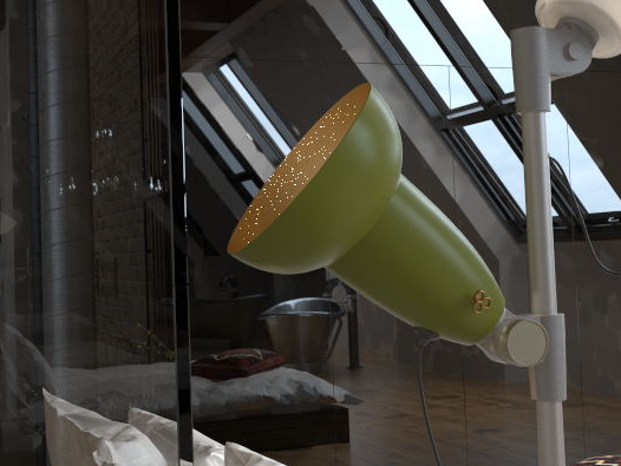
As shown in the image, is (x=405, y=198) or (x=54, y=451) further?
(x=54, y=451)

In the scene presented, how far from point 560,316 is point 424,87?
4.10m

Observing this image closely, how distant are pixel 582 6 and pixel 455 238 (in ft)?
0.79

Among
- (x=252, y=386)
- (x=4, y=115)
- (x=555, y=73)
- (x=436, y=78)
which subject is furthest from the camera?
(x=436, y=78)

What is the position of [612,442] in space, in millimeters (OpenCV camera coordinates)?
(1505, 1047, 5240)

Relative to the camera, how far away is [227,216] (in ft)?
14.9

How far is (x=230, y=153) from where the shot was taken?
15.0ft

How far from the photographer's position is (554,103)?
204 inches

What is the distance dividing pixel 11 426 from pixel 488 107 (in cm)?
373

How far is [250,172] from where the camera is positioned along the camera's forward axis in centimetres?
460

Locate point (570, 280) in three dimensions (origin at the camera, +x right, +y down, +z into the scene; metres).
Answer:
(1.29, 0.23, 5.18)

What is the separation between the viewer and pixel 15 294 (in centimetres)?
158

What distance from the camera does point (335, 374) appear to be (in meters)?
4.71

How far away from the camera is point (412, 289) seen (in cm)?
85

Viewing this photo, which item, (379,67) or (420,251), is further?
(379,67)

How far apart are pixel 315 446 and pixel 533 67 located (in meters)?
3.91

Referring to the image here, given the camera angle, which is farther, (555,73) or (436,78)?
(436,78)

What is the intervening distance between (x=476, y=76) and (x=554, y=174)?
2.09 ft

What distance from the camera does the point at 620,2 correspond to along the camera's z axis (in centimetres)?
91

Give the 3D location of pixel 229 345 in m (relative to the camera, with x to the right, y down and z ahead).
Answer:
(-0.35, 0.48, 4.54)

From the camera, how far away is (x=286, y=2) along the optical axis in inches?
184

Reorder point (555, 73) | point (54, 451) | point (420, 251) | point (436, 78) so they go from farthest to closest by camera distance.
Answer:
point (436, 78)
point (54, 451)
point (555, 73)
point (420, 251)

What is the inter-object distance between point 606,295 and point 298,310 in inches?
65.2
